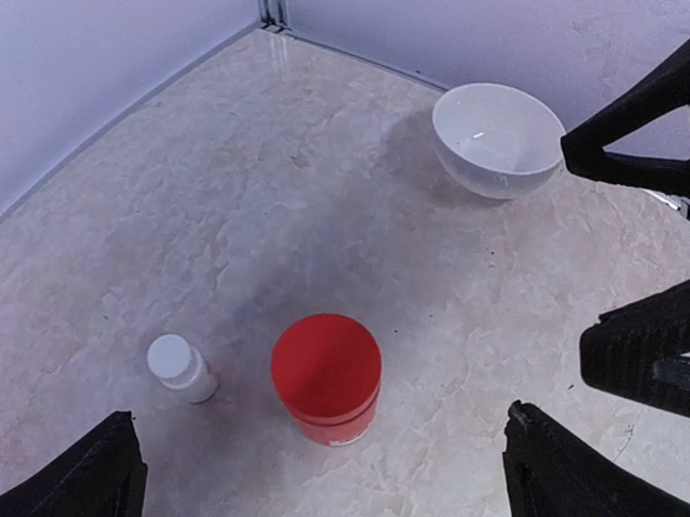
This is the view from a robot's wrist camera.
1. Which side of the lid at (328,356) is the small white bottle at (174,360) on, right or left? Format: JSON
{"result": "left"}
2. Pushing it away from the image centre, which direction does the small white bottle at (174,360) go: right or left? Format: JSON
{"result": "left"}
